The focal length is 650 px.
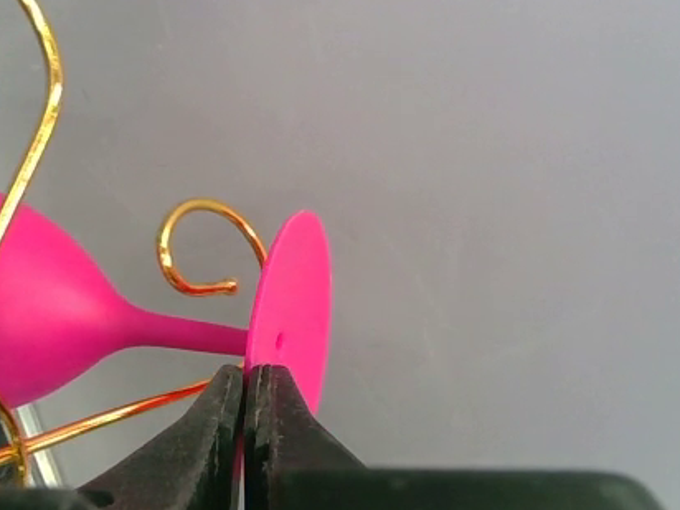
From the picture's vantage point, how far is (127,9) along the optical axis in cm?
36.5

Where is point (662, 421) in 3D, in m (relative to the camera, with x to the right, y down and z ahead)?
(0.132, 0.069, 0.273)

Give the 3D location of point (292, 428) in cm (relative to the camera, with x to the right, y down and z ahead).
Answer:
(-0.7, 2.7, 9.8)

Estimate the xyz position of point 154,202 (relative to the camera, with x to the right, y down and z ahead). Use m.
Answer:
(-0.113, -0.032, 0.390)

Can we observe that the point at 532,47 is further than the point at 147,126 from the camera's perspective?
No

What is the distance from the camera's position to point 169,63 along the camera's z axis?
1.179ft

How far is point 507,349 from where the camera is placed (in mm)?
299

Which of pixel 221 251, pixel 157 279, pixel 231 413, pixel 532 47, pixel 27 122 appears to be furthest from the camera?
pixel 27 122

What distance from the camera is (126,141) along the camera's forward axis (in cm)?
38.9

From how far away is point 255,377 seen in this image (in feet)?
0.42

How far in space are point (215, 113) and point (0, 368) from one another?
21.5 cm

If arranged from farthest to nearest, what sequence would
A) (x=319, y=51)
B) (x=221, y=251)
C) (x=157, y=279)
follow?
(x=157, y=279) → (x=221, y=251) → (x=319, y=51)

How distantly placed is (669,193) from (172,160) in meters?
0.25

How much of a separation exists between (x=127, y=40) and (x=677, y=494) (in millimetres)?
357

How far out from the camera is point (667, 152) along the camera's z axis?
25.1 cm

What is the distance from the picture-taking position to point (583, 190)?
268mm

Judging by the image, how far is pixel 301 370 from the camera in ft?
0.58

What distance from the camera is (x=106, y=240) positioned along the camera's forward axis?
1.382 feet

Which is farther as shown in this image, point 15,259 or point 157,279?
point 157,279

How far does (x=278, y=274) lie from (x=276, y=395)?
0.155 feet

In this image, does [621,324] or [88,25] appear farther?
[88,25]

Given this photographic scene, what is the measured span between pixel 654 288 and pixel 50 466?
0.45 meters

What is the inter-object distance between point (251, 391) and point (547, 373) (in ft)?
0.68
